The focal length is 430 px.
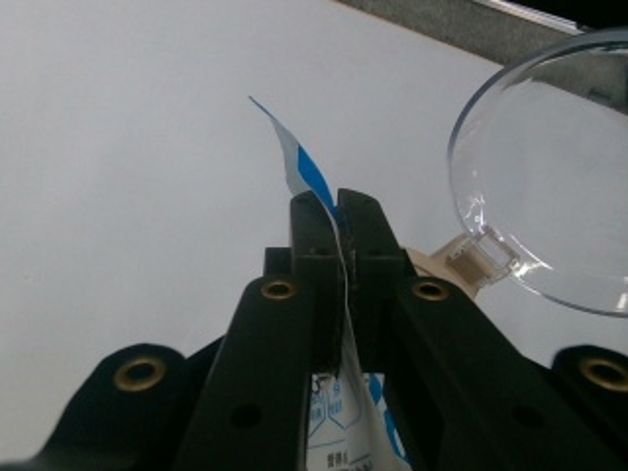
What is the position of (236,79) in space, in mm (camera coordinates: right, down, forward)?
(-52, -105, 285)

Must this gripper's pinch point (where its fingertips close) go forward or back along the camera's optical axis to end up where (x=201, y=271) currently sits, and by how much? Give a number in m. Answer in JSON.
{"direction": "forward", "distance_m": 0.123}

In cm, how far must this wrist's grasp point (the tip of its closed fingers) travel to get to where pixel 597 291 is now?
8.1

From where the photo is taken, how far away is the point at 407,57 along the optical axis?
12.56 inches

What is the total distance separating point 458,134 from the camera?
0.124 metres

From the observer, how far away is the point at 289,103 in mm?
286

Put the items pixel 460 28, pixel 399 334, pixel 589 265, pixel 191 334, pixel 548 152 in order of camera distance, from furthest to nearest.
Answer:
pixel 460 28
pixel 548 152
pixel 589 265
pixel 191 334
pixel 399 334

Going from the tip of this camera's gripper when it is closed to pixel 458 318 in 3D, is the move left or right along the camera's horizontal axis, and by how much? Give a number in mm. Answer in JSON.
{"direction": "right", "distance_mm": 17}

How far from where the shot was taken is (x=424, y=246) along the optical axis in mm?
266

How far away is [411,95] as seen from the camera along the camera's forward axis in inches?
12.06

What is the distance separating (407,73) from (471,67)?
5.6 centimetres

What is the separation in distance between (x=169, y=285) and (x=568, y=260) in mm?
250

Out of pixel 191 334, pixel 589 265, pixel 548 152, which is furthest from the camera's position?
pixel 548 152

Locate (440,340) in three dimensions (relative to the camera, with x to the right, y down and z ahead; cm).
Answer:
(2.0, 1.6, 6.6)

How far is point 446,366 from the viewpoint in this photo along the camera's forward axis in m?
0.061

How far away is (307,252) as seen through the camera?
0.090 meters

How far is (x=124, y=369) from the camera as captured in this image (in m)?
0.061

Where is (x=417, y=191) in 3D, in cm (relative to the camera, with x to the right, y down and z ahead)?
(6.7, -2.9, 27.9)

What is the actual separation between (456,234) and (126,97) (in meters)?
0.226

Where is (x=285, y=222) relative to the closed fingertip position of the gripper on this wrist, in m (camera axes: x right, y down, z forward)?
(-0.024, -0.009, 0.143)

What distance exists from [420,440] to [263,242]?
0.611 feet

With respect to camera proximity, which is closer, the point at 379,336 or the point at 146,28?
the point at 379,336

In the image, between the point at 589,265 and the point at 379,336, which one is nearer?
the point at 379,336

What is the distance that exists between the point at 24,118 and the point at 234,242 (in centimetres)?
14.7

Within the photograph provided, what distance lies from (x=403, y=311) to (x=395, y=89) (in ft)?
0.861

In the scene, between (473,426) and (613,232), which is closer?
(473,426)

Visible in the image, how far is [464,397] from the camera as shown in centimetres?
5.6
